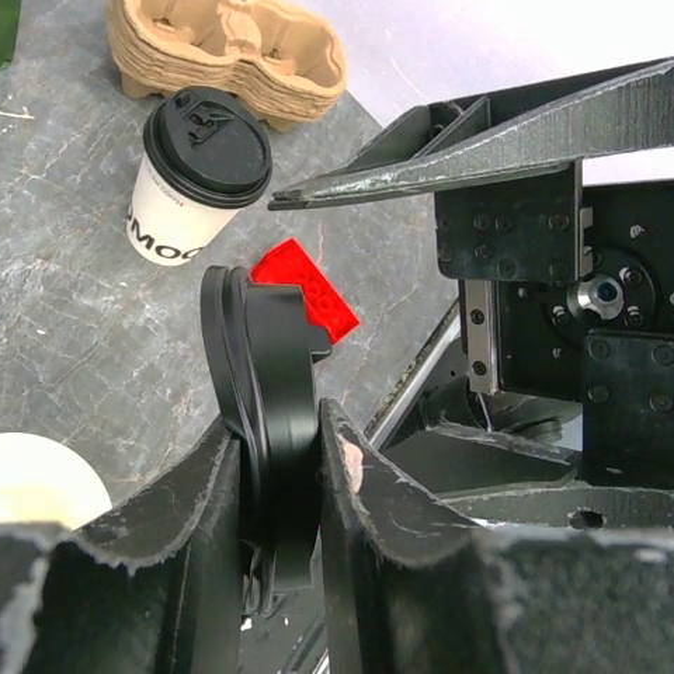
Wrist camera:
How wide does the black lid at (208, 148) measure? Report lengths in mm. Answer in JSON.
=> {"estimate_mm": 84}
